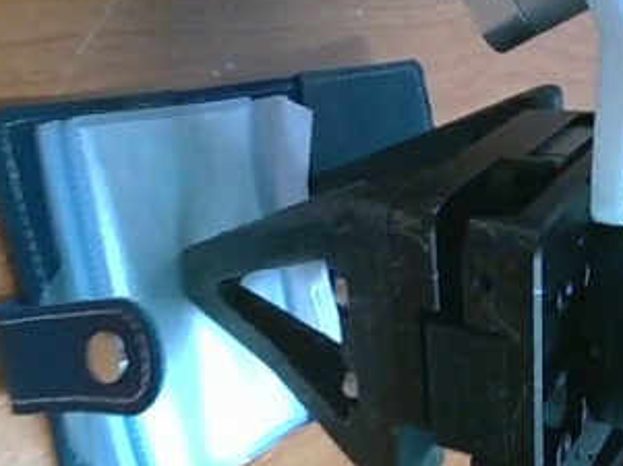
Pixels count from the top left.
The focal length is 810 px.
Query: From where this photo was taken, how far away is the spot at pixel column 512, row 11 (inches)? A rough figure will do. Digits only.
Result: 6
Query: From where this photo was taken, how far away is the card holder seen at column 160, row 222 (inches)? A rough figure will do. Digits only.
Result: 8
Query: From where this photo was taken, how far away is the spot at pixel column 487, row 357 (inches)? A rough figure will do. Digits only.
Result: 5
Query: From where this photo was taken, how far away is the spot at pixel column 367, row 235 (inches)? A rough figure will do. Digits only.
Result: 6
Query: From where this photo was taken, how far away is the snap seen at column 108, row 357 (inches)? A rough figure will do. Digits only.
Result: 6
